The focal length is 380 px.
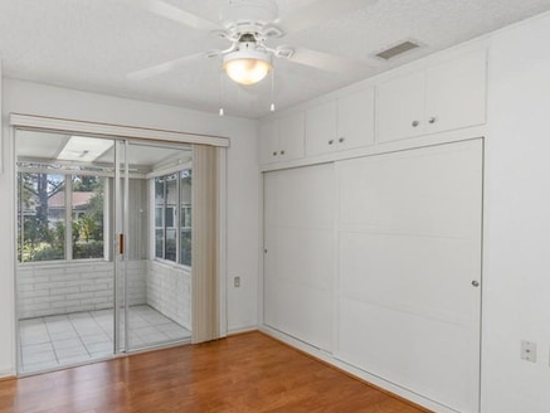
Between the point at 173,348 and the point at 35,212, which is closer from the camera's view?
the point at 35,212

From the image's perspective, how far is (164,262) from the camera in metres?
4.00

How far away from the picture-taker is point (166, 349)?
3.74m

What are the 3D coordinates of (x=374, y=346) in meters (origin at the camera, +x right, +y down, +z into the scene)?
(0.81, 1.18, 3.24)

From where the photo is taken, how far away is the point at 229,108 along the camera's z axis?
404cm

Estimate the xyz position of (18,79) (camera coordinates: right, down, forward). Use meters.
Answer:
(-2.21, -1.09, 3.01)

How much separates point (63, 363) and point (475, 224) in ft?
11.6

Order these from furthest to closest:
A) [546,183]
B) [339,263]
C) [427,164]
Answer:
[339,263]
[427,164]
[546,183]

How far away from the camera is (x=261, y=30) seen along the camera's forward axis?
5.30ft

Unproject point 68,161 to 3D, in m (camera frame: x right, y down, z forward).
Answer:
(-1.97, -0.43, 3.38)

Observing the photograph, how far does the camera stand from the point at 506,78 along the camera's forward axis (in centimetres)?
251

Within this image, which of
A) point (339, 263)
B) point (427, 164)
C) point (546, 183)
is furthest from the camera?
point (339, 263)

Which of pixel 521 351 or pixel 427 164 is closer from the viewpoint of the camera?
pixel 521 351

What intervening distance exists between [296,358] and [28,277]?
2648 mm

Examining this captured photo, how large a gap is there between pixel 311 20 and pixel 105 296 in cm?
330

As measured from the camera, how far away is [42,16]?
2066 millimetres

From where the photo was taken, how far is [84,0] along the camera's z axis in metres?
1.92

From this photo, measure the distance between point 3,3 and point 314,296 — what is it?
11.0 ft

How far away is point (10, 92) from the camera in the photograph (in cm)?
297

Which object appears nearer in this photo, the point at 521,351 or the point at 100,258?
the point at 521,351

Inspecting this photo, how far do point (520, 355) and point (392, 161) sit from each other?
5.02ft

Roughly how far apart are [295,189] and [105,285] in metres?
2.21

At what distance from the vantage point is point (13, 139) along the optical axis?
2976 millimetres
